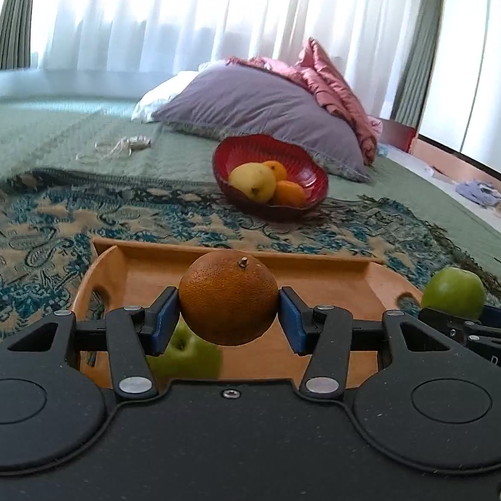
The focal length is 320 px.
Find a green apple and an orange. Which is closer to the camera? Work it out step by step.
Green apple: pixel (453, 290), depth ~ 19.0 cm
Orange: pixel (228, 296), depth ~ 12.5 cm
Depths: 12.5 < 19.0
Closer to the camera: orange
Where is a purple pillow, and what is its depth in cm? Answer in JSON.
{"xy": [231, 99], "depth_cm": 91.9}
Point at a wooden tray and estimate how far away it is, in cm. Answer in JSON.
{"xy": [129, 273], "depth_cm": 31.5}
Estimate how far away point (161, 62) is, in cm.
140.6
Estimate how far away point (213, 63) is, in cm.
106.4
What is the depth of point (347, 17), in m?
1.391
